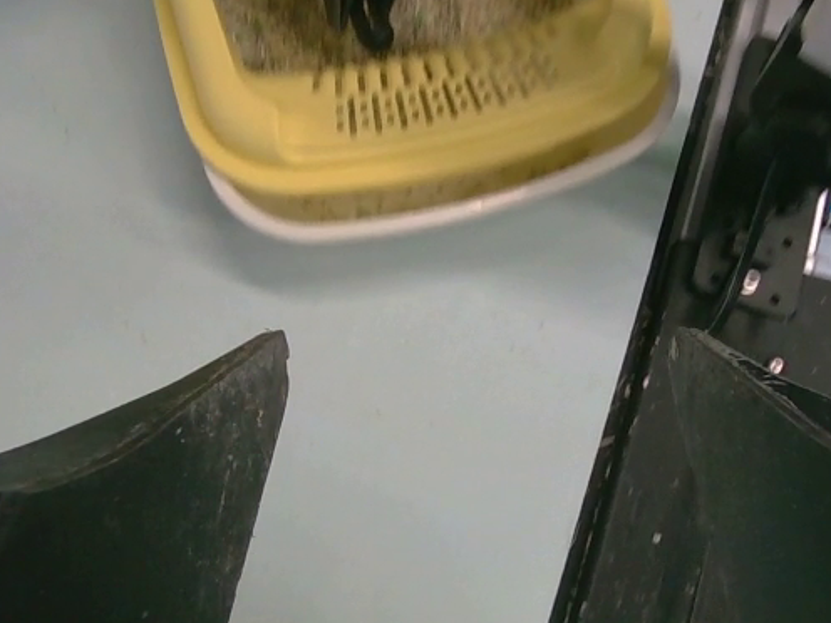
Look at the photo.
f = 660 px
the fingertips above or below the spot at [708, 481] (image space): Above.
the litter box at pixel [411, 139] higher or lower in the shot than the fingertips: Higher.
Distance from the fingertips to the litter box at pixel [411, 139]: 202 mm.
